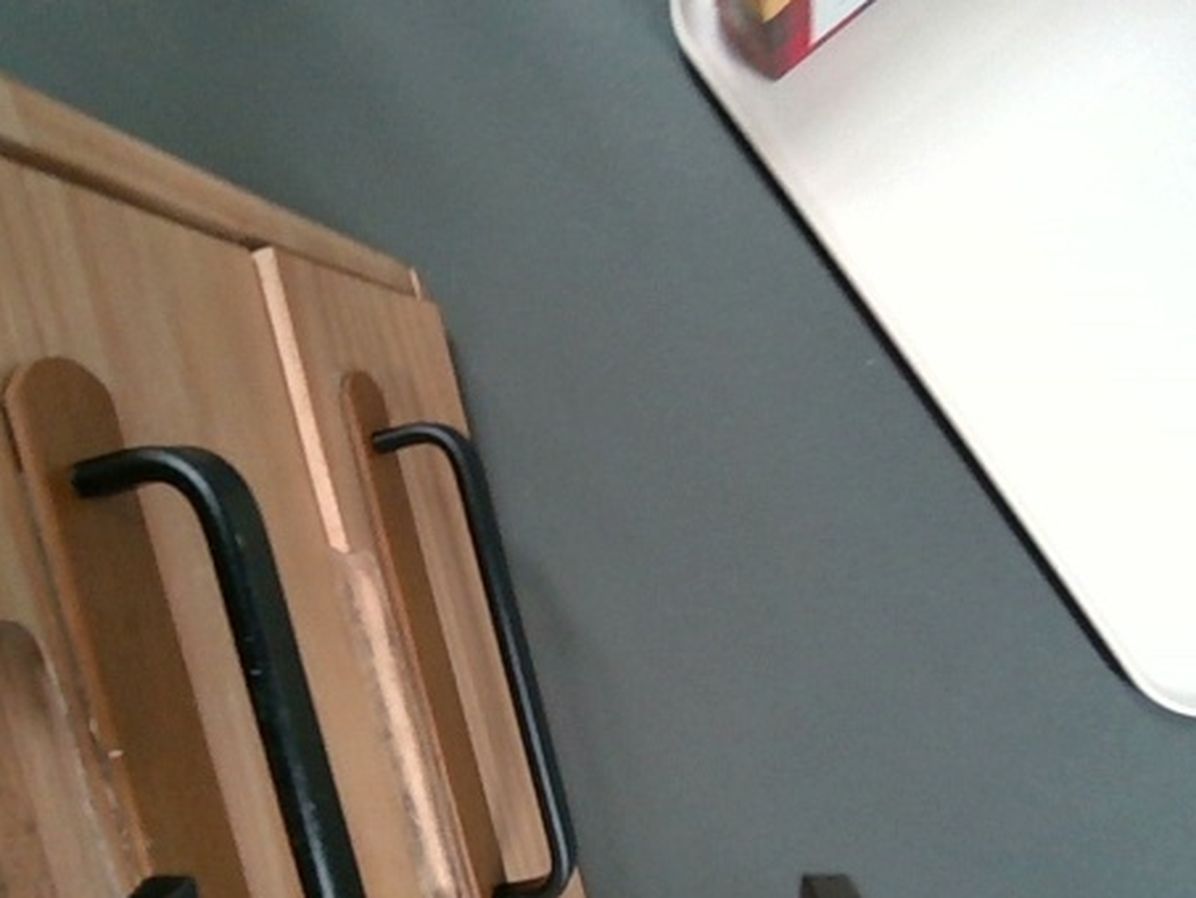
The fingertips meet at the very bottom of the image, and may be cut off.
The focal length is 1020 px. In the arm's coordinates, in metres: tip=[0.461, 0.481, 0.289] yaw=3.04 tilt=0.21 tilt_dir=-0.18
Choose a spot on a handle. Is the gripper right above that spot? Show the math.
Handle: pixel (531, 894)
Spot straight below the gripper: (680, 584)
Error right in the image ≈ -0.039 m
Error up in the image ≈ -0.085 m
Image right, in the arm's axes = (cos(yaw), sin(yaw)) = (cos(3.04), sin(3.04)) = (-0.995, 0.101)
Image up, in the arm's axes = (-sin(yaw), cos(yaw)) = (-0.101, -0.995)
Move = error right * image right + error up * image up = -0.039 * (-0.995, 0.101) + (-0.085) * (-0.101, -0.995) = (0.047, 0.081) m
New position = tip + move = (0.461, 0.481) + (0.047, 0.081) = (0.508, 0.562) m
Distance to move = sqrt(0.047^2 + 0.081^2) = 0.094 m
Lined up (within 0.02 m)? 0.094 >= 0.02, so no
